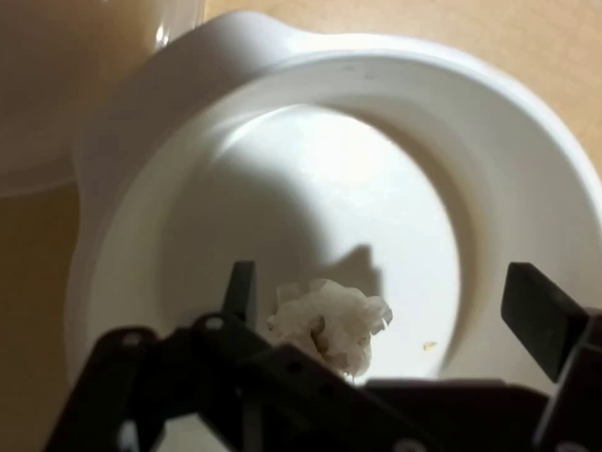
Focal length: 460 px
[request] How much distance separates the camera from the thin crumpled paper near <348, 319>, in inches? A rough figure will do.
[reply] The camera is 9 in from the thin crumpled paper near <348, 319>.
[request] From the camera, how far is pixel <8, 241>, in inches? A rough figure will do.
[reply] About 9 in from the camera.
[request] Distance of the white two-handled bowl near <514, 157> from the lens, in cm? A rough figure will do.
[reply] 20 cm, roughly.
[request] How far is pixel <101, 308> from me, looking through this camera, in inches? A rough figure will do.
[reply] Its depth is about 6 in.
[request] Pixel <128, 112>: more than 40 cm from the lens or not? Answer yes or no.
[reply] no
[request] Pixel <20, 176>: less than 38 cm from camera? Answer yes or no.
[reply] yes
